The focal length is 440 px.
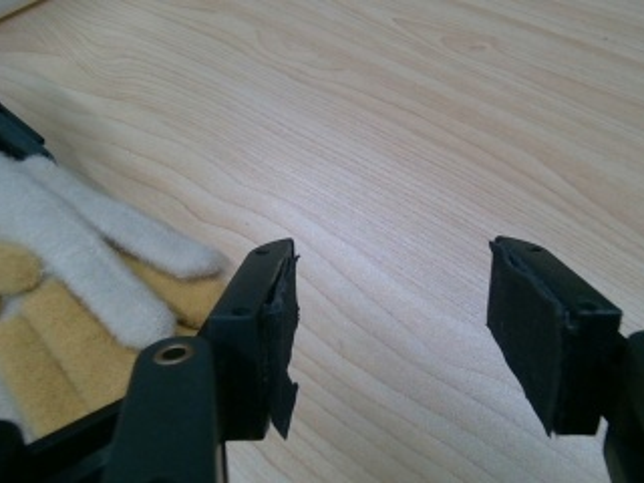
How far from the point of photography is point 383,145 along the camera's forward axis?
0.756ft

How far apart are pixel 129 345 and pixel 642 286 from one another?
0.671ft

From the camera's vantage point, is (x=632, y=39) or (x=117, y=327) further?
(x=632, y=39)

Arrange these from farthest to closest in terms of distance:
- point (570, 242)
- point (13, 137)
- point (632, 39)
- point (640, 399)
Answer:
point (632, 39)
point (13, 137)
point (570, 242)
point (640, 399)

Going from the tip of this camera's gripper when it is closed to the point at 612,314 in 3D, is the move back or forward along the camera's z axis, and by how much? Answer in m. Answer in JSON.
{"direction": "back", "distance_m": 0.046}

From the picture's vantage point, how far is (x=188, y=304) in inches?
7.25

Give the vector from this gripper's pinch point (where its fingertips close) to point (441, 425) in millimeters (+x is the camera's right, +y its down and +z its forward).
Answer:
(25, 60, 42)

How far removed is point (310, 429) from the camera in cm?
15.8

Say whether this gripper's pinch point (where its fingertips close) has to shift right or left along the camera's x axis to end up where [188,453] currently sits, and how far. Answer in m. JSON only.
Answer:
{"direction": "left", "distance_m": 0.033}

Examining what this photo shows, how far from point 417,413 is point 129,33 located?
316 millimetres

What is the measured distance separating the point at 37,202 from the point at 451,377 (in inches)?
7.37

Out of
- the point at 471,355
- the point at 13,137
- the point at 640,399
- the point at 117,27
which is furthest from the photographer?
the point at 117,27

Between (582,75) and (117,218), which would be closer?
(117,218)

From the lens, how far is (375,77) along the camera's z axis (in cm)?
26.1

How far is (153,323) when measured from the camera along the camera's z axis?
0.557ft

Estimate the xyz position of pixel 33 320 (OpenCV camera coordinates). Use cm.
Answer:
(-10.9, 3.0, 17.4)

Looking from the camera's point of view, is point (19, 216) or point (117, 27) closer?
point (19, 216)

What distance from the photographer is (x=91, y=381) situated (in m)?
0.156

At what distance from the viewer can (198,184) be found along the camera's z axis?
23.1 centimetres

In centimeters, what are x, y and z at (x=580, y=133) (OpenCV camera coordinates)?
(13.6, -5.7, 21.9)

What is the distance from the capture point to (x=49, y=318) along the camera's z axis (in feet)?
0.568

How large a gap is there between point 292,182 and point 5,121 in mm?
144

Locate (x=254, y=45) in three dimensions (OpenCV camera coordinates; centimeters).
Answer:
(-4.4, -13.0, 29.4)

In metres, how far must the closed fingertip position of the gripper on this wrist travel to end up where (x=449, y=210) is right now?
0.104

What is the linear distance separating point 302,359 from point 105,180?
0.491 ft

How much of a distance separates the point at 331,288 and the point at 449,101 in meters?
0.133

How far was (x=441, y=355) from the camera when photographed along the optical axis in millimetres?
167
